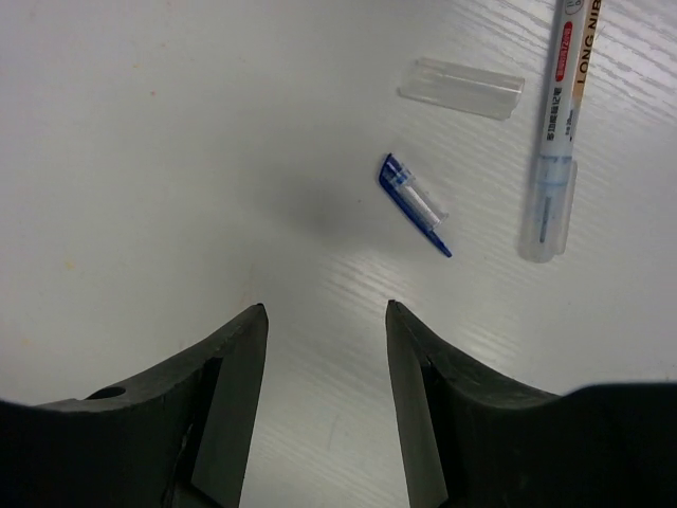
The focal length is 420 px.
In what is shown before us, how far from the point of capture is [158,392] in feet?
0.238

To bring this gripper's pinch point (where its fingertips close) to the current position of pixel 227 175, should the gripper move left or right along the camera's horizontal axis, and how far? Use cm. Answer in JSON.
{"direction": "left", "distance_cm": 4.7}

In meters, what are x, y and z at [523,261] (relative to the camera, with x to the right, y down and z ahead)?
(0.078, 0.002, 0.178)

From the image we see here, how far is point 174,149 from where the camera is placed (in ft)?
0.644

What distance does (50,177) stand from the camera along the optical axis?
0.217 metres

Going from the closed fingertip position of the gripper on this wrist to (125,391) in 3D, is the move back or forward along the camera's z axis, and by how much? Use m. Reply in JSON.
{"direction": "back", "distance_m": 0.074}

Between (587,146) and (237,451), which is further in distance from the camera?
(587,146)

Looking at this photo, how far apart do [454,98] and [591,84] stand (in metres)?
0.049

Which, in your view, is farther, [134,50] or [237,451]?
[134,50]

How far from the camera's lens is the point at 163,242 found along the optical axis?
215 mm

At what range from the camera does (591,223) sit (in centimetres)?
16.7

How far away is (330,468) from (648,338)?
0.176 meters

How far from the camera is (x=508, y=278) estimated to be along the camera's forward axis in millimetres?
182

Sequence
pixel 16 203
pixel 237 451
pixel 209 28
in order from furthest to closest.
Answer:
pixel 16 203 > pixel 209 28 > pixel 237 451

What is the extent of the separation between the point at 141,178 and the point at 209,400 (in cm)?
15.7

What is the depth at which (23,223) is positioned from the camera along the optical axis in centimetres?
23.1

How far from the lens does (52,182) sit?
217 millimetres

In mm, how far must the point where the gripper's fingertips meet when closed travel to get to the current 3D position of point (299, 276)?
58

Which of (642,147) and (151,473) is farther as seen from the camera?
(642,147)

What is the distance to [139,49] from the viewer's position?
18.4 centimetres

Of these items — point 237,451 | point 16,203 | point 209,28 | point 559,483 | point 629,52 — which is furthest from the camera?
point 16,203

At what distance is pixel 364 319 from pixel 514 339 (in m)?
0.070

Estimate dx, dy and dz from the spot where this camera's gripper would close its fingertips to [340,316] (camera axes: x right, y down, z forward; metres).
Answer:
(0.005, 0.010, 0.058)

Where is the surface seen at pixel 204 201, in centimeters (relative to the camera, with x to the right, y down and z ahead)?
(-6.6, -2.7, 20.2)

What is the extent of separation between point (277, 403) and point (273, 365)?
25 millimetres

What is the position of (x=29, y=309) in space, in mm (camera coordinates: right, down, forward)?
(-190, 32, 252)

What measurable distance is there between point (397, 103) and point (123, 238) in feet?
0.511
